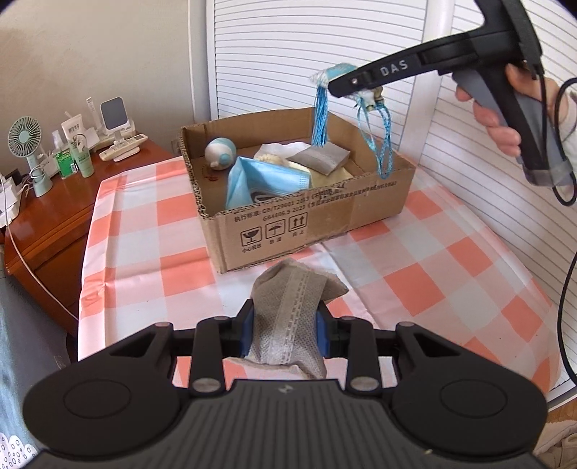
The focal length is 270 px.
The real-world distance between the surface at (498, 361) and the surface at (286, 25) is approximately 31 inches.
The depth gap between the surface at (371, 167) and the farther surface at (283, 70) is 10 inches.
Depth-wise, of the surface at (235, 299) and the surface at (286, 25), the nearer is the surface at (235, 299).
Seen from the camera, the surface at (323, 328) lies at a depth of 4 inches.
The estimated distance from the surface at (235, 299) to the surface at (283, 70) is 25 inches.
